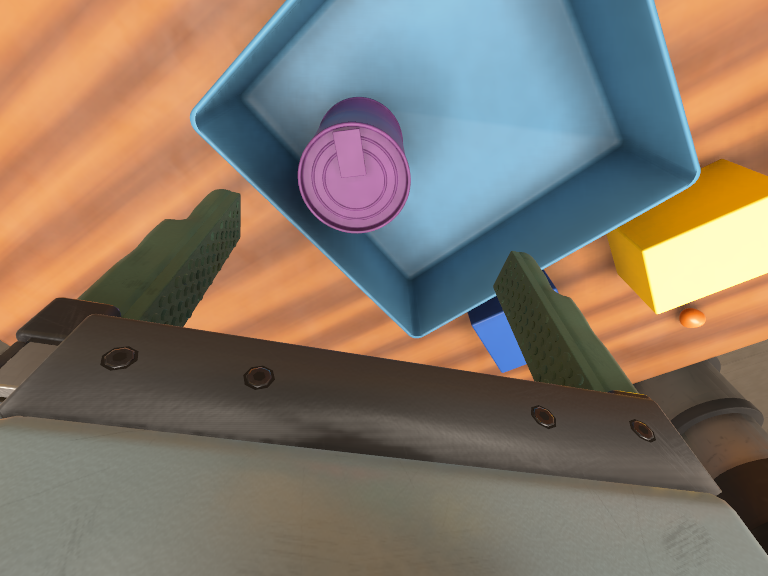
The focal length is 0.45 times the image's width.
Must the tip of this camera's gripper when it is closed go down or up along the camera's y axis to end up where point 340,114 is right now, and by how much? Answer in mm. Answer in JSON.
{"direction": "up", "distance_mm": 80}

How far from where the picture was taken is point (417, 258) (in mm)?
321

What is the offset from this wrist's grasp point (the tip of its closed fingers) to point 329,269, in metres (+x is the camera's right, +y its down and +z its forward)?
(-0.047, 0.002, 0.179)

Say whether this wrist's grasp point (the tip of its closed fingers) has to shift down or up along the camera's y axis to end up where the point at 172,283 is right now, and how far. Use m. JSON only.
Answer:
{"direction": "down", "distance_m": 0.017}

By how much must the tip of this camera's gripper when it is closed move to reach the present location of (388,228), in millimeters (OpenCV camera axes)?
(6, -31, 152)

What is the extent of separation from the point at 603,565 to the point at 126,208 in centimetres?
35.7

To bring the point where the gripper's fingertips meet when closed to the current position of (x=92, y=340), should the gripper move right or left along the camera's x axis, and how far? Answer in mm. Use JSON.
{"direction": "left", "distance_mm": 43}

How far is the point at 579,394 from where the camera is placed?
73 mm

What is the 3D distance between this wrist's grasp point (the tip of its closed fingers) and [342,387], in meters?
0.098

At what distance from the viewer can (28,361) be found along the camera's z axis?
0.062 meters

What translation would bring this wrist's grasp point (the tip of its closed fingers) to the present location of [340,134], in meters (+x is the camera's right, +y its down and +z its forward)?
(-0.020, -0.060, 0.033)

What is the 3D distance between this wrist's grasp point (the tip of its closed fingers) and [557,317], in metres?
0.073

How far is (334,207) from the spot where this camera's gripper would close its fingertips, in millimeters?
70

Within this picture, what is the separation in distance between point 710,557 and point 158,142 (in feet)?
1.090

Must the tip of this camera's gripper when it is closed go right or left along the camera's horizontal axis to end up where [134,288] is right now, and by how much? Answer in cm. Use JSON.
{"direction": "left", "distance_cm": 5.5}

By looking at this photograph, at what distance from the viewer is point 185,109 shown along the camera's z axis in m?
0.251

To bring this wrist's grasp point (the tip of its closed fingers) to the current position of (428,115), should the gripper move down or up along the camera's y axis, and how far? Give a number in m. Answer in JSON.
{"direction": "up", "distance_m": 0.102}

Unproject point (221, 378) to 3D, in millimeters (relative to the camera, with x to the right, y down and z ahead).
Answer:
(-25, 14, 57)

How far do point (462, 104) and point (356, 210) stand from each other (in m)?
0.114

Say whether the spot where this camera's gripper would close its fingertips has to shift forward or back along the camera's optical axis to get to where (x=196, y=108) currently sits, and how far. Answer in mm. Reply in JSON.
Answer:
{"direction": "forward", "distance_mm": 27}
